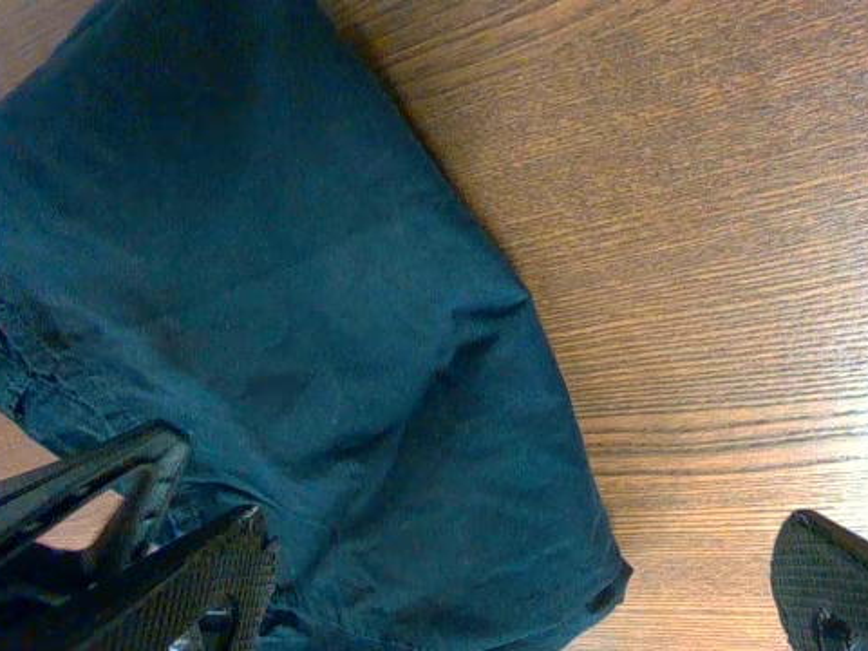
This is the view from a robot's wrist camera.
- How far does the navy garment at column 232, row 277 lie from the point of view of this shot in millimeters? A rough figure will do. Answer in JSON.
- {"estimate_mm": 241}
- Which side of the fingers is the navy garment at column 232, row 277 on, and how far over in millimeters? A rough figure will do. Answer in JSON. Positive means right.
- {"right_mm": -121}
